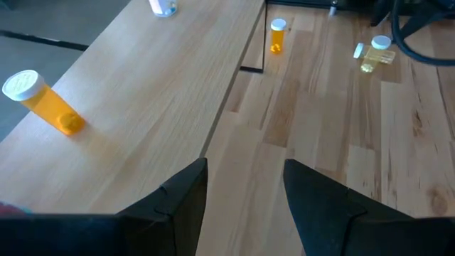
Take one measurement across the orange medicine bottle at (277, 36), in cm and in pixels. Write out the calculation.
True size ≈ 6.6 cm
Opposite edges: (277, 53), (278, 18)
Size in pixels = √((278 - 277)² + (53 - 18)²) = 35 px
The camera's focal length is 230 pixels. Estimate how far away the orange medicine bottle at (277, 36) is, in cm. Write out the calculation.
Depth = focal length × true size / size in pixels = 230 × 6.6 / 35 = 43.4 cm
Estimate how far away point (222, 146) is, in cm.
36.2
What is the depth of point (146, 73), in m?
0.26
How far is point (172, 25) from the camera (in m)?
0.30
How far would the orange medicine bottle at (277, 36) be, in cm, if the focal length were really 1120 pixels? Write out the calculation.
Depth = focal length × true size / size in pixels = 1120 × 6.6 / 35 = 211.2 cm
